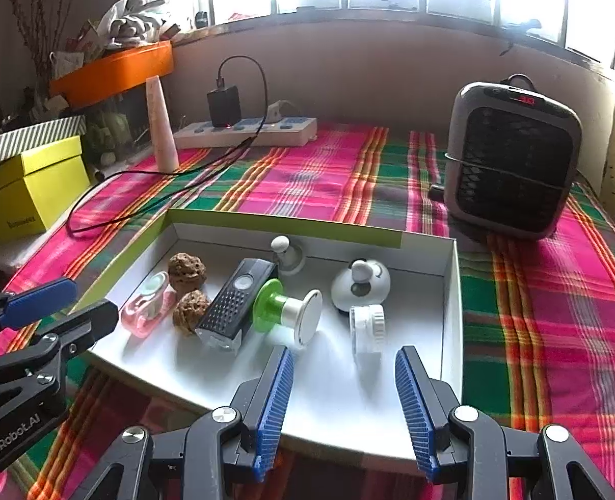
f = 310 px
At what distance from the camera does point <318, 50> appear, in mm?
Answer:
496 millimeters
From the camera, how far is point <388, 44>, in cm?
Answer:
45.6 centimeters
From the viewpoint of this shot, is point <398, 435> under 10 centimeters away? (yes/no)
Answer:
no
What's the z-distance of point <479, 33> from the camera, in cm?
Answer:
39.0 centimeters
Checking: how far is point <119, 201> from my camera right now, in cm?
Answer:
37.2 centimeters
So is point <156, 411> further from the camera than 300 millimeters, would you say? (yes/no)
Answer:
no
